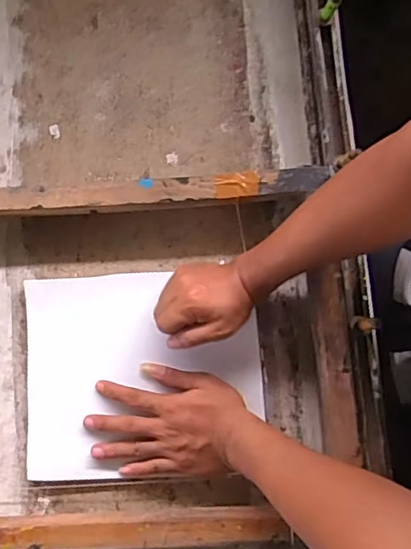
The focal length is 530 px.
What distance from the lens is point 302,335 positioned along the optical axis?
654mm

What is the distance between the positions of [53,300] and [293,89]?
0.397 metres

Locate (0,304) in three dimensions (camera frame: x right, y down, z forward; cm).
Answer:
(-25.3, 3.7, 61.5)

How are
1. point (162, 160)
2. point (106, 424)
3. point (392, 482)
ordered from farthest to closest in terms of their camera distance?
point (162, 160), point (106, 424), point (392, 482)

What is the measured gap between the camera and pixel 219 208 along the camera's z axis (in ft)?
2.143

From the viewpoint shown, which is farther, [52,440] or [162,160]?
[162,160]

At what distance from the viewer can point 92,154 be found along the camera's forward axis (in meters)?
0.647

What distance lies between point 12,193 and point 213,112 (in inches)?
10.65

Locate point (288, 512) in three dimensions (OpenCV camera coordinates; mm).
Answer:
(65, 200, 477)

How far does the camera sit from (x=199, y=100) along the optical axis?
2.209ft

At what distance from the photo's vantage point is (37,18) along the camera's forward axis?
64.9 centimetres

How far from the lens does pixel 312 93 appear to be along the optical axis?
2.243 feet

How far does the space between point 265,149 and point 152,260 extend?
19.7cm

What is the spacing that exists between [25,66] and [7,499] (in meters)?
0.532

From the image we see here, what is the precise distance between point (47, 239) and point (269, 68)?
1.156 feet

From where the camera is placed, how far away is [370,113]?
5.262 feet

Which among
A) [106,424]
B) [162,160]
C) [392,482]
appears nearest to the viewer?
[392,482]

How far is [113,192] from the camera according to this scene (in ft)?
1.958

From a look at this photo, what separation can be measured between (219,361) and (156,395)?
0.084 meters

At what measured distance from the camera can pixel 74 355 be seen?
61.0 cm

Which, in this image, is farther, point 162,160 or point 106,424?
point 162,160

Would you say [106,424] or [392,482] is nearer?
[392,482]

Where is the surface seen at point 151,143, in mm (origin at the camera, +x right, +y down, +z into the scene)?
(-72, -165, 657)
